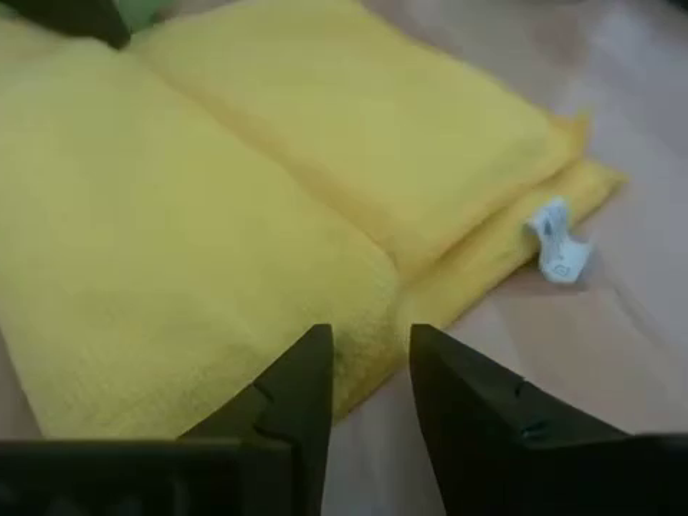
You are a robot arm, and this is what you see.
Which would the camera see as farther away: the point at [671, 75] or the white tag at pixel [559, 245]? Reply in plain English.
Probably the point at [671, 75].

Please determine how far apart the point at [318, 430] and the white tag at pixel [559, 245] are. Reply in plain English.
It comes to 10.5 centimeters.

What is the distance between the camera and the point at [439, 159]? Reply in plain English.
Looks like 16.3 centimeters.

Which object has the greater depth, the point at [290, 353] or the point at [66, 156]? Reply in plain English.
It's the point at [66, 156].

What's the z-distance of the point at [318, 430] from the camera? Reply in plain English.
I'd say 7.4 centimeters.

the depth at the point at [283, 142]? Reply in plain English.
Looks like 16.7 centimeters.

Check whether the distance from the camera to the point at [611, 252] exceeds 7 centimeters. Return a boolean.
True

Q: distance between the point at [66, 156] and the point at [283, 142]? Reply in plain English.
6.9 centimeters or so.

